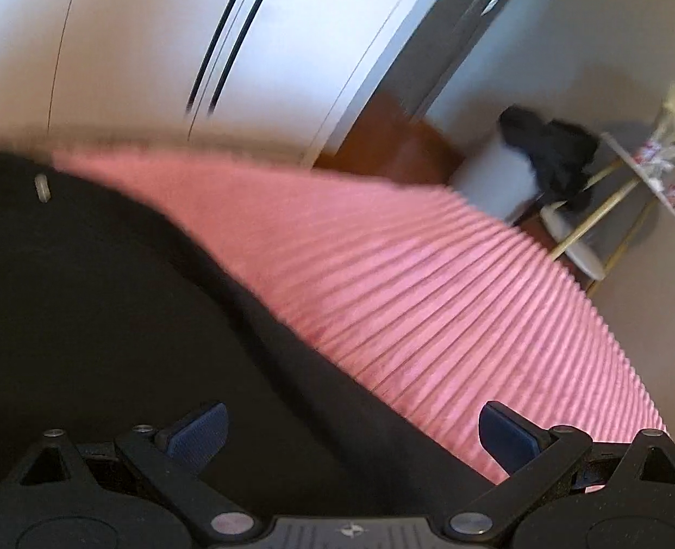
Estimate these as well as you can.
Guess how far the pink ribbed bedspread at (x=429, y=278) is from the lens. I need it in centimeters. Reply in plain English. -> Looking through the camera, the pink ribbed bedspread at (x=429, y=278) is about 35.6 cm away.
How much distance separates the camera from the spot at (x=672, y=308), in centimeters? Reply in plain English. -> Relative to the camera, the spot at (x=672, y=308) sits at a depth of 129.5 cm.
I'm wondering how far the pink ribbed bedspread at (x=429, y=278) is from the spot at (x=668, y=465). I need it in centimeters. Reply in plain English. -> The segment joining the spot at (x=668, y=465) and the pink ribbed bedspread at (x=429, y=278) has a length of 29.5 cm.
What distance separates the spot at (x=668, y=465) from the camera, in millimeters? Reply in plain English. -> Along the camera's viewing axis, the spot at (x=668, y=465) is 64 mm out.
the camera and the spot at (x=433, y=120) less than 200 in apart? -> Yep.
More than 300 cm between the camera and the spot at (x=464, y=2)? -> Nope.
